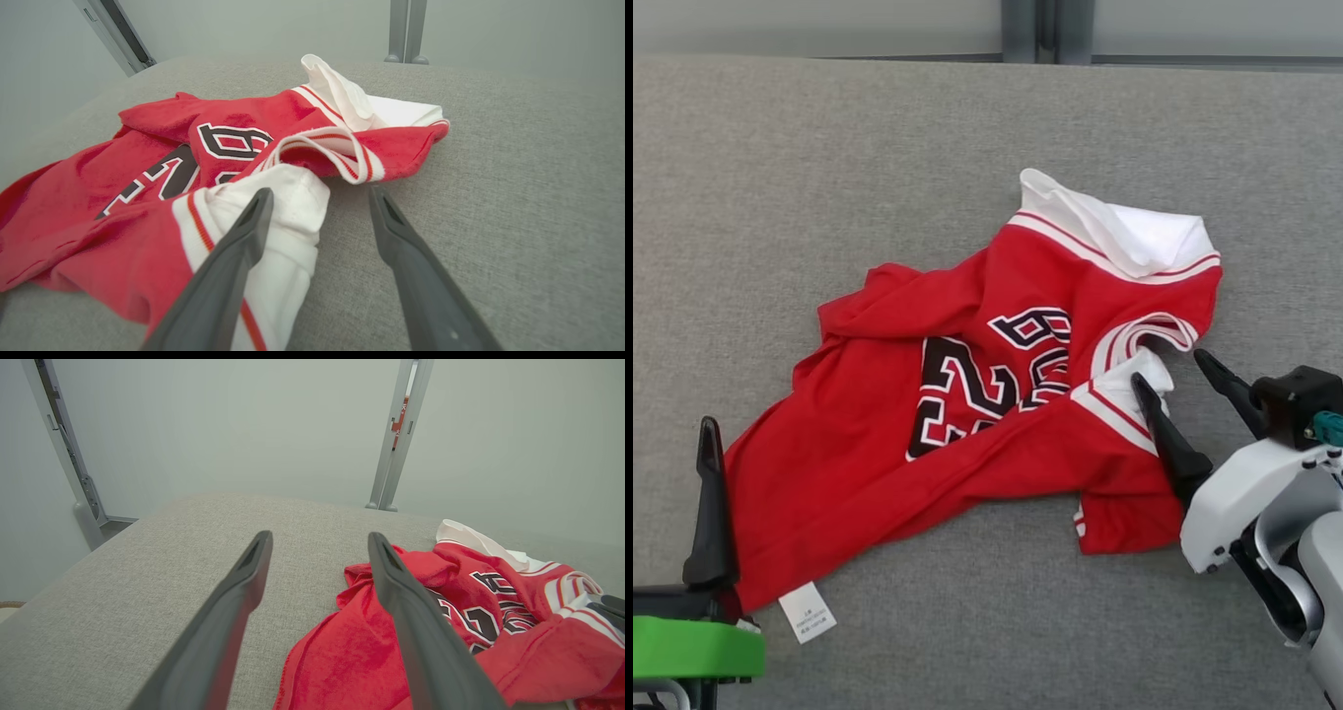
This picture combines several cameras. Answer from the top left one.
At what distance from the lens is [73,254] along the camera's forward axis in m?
0.13

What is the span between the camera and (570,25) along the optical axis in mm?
397

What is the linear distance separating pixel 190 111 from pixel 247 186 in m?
0.12

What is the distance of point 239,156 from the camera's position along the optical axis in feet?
0.51

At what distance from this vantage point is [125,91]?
0.36 m

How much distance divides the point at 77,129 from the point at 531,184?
47.5cm

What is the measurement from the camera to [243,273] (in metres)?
0.07

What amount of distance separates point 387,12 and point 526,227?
0.56m

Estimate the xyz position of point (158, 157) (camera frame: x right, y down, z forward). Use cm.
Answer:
(-12.9, -1.5, 19.9)

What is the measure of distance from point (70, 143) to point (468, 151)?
418mm

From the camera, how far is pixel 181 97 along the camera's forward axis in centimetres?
21.5

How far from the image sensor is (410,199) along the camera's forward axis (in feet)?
0.49

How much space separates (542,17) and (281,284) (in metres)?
0.63

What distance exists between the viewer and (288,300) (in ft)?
0.31

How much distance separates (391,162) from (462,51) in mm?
548

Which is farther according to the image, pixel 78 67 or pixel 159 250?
pixel 78 67

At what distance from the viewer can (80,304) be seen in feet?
0.48

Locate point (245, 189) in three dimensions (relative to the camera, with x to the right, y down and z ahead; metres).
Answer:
(-0.030, 0.007, 0.108)

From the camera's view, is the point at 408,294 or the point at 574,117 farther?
the point at 574,117

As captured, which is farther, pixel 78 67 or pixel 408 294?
pixel 78 67

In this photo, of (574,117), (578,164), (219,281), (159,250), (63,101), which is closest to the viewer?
(219,281)

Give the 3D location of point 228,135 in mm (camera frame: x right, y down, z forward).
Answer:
(-58, -28, 166)

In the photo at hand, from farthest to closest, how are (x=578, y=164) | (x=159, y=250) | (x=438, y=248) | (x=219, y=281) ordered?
1. (x=578, y=164)
2. (x=438, y=248)
3. (x=159, y=250)
4. (x=219, y=281)
